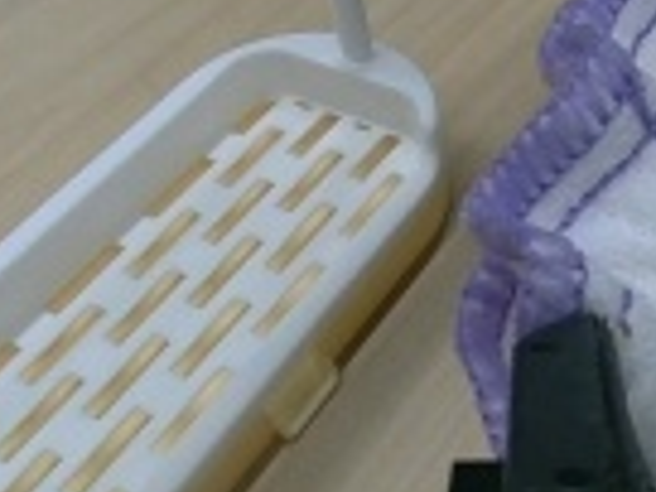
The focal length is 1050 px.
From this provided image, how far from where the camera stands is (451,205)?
25.8 cm

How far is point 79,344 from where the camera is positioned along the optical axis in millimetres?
233

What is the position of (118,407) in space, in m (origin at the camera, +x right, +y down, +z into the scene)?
(-0.040, 0.033, 0.221)

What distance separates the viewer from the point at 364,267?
232mm

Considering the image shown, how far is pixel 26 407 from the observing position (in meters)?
0.224

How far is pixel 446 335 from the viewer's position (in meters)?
0.233

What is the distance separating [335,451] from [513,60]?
0.426ft

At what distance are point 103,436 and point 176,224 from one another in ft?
0.190

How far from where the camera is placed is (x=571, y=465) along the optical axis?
0.075 m

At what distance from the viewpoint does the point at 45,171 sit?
0.292 metres

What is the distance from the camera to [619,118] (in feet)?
0.406

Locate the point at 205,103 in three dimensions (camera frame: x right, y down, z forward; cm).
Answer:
(-2.7, -3.3, 26.6)

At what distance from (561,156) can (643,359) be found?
3.1 centimetres

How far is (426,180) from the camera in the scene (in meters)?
0.245

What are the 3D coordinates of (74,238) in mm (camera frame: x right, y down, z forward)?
(-53, -1, 246)
